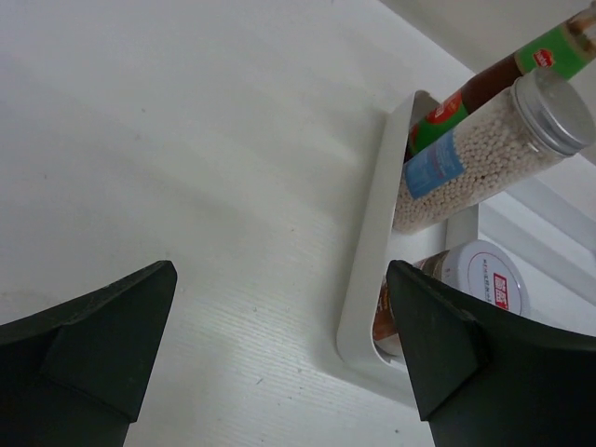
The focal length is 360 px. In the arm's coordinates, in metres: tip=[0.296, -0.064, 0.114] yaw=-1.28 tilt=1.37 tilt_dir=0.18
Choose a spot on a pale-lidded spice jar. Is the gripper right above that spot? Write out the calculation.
Pale-lidded spice jar: pixel (536, 123)
Where the gripper would land: (211, 318)
Error right in the picture ≈ 0.141 m
Error up in the picture ≈ 0.095 m
Picture right, in the arm's axes = (cos(yaw), sin(yaw)) = (cos(-1.28), sin(-1.28)) = (0.287, -0.958)
Picture up, in the arm's axes = (-sin(yaw), cos(yaw)) = (0.958, 0.287)
Move = error right × picture right + error up × picture up = 0.141 × (0.287, -0.958) + 0.095 × (0.958, 0.287) = (0.131, -0.108) m
New position = tip + move = (0.296, -0.064) + (0.131, -0.108) = (0.427, -0.172) m
Distance to move = √(0.131² + (-0.108)²) = 0.170 m
Lined up (within 0.02 m)? 0.170 ≥ 0.02, so no
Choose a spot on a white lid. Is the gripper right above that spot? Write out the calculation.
White lid: pixel (477, 267)
Where the gripper would land: (211, 318)
Error right in the picture ≈ 0.126 m
Error up in the picture ≈ 0.021 m
Picture right, in the arm's axes = (cos(yaw), sin(yaw)) = (cos(-1.28), sin(-1.28)) = (0.287, -0.958)
Picture up, in the arm's axes = (-sin(yaw), cos(yaw)) = (0.958, 0.287)
Move = error right × picture right + error up × picture up = 0.126 × (0.287, -0.958) + 0.021 × (0.958, 0.287) = (0.056, -0.115) m
New position = tip + move = (0.296, -0.064) + (0.056, -0.115) = (0.352, -0.179) m
Distance to move = √(0.056² + (-0.115)²) = 0.128 m
Lined up (within 0.02 m)? 0.128 ≥ 0.02, so no
